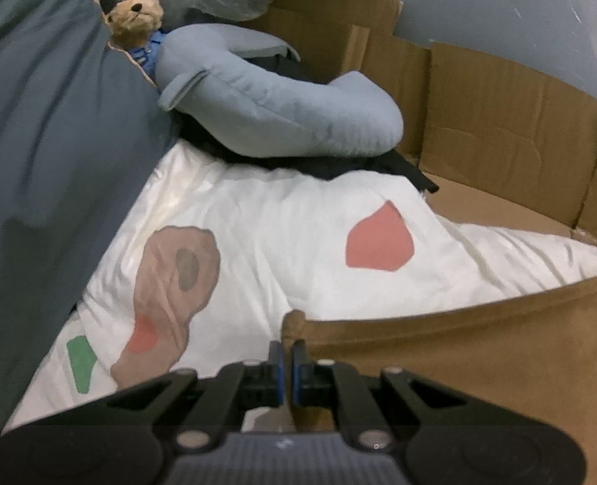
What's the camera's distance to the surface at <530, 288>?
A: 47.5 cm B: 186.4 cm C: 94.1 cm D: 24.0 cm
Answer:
D
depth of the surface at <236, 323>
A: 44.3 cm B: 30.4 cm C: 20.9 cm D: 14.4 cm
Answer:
C
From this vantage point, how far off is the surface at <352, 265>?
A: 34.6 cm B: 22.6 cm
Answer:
B
